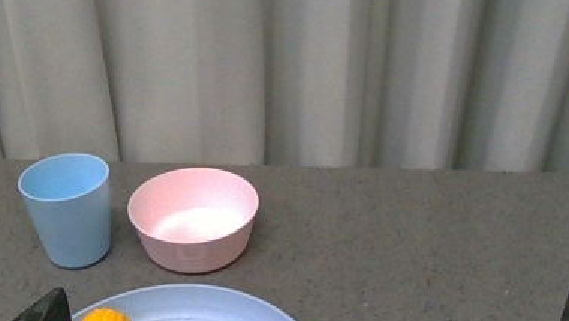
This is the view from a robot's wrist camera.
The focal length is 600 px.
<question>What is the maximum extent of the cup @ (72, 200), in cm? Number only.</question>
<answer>10.2</answer>
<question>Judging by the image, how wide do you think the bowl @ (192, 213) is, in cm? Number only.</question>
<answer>11.1</answer>
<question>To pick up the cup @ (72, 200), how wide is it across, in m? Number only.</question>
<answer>0.067</answer>
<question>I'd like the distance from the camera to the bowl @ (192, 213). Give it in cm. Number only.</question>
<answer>59.5</answer>
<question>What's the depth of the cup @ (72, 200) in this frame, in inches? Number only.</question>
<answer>19.3</answer>
